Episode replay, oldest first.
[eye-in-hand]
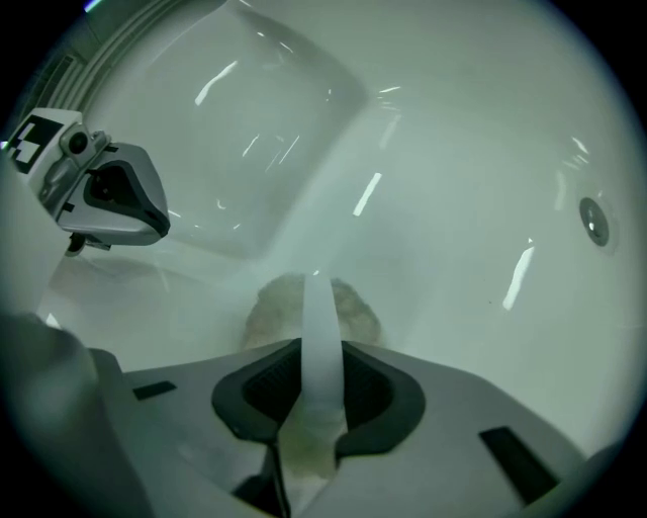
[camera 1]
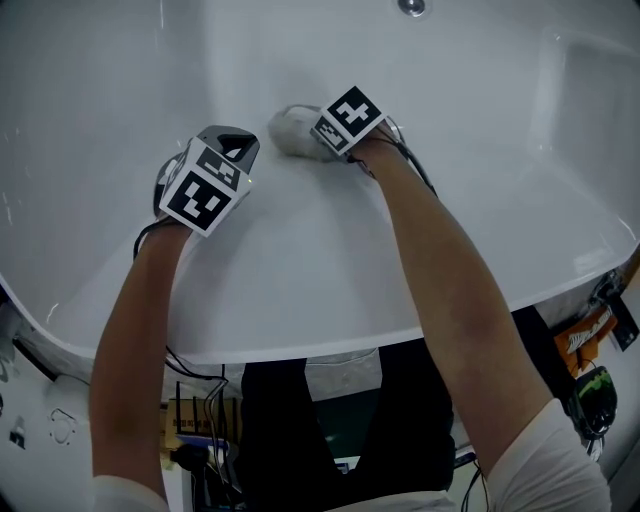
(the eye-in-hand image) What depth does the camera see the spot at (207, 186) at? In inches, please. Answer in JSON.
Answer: {"answer_in": 9.6}
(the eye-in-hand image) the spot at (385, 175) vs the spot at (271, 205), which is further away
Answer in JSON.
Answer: {"answer": "spot at (271, 205)"}
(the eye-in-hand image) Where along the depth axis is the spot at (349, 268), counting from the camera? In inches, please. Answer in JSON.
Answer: {"answer_in": 7.4}
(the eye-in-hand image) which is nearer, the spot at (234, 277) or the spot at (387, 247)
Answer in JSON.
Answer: {"answer": "spot at (387, 247)"}
